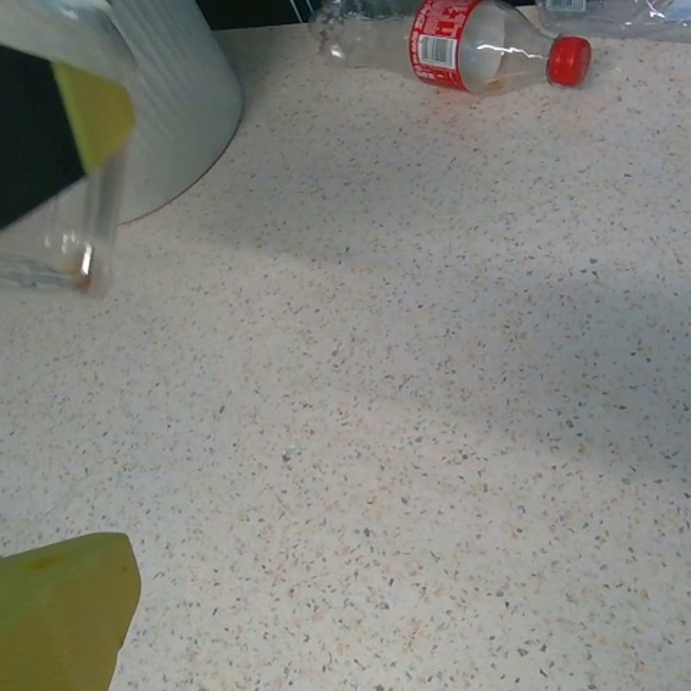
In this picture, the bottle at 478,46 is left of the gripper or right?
Right.
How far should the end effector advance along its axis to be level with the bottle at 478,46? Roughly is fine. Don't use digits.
Three hundred eighty-four millimetres.
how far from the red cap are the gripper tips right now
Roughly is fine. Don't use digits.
Three hundred seventy-seven millimetres.
